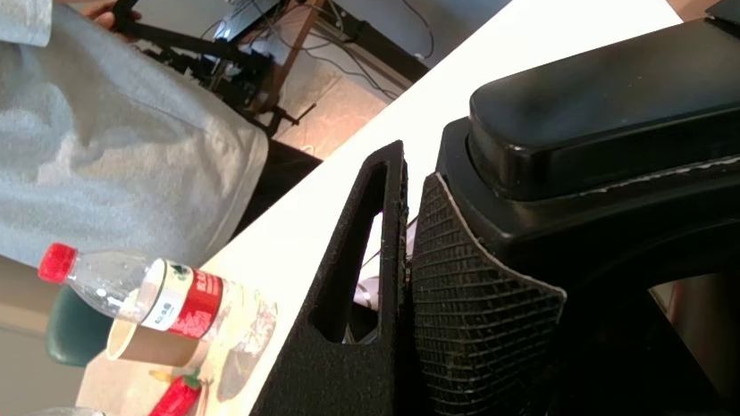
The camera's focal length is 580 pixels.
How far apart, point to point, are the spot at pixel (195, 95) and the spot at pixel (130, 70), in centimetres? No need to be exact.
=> 9 cm.
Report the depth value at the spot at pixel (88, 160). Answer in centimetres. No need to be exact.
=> 82 cm.
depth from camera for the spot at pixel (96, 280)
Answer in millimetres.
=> 523 mm.
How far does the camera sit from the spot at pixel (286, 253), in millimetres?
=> 631 mm.
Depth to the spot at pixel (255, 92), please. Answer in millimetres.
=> 1127 mm.
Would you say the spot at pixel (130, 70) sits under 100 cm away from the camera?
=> Yep.
